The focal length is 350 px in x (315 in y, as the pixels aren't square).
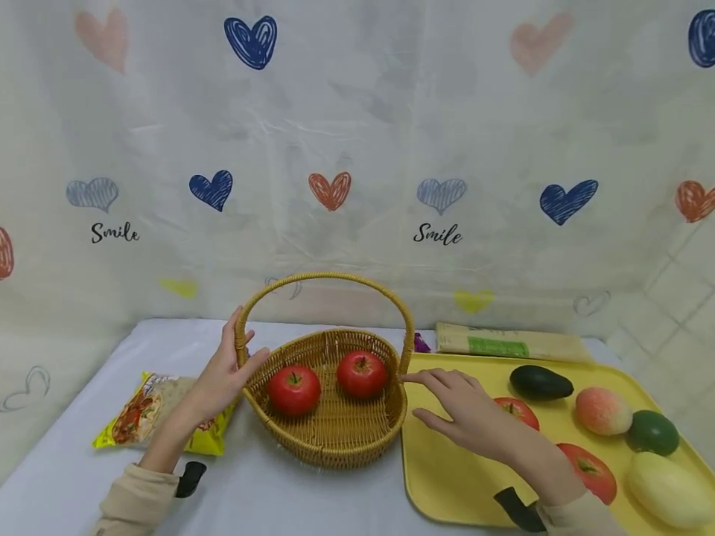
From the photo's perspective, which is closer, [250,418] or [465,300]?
[250,418]

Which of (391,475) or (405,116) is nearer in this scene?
(391,475)

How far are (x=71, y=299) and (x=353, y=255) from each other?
50.9cm

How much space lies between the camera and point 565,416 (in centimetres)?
59.9

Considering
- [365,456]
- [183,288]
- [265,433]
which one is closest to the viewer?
[365,456]

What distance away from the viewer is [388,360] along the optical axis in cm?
60.6

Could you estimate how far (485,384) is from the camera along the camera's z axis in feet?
2.13

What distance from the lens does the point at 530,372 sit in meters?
0.61

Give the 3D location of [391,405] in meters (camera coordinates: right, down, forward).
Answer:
(0.056, 0.254, 0.586)

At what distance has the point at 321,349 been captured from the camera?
667 mm

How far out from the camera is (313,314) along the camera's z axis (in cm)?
79.2

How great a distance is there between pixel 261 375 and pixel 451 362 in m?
0.36

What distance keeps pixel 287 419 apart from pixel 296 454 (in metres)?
0.06

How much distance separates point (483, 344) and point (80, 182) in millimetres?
779

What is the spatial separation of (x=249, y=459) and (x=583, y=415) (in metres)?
0.52

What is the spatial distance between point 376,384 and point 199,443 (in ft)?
0.93

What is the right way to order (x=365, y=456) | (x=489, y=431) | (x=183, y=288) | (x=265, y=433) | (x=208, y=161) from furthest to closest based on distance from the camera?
(x=183, y=288), (x=208, y=161), (x=265, y=433), (x=365, y=456), (x=489, y=431)

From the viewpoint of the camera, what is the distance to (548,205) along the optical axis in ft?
2.01

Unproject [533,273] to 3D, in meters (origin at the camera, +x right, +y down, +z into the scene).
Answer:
(0.329, 0.012, 0.677)

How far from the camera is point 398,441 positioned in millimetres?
540

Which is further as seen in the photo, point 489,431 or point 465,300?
point 465,300

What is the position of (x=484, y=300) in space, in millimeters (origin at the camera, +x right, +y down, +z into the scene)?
(255, 73, 724)

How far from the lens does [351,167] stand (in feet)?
1.99
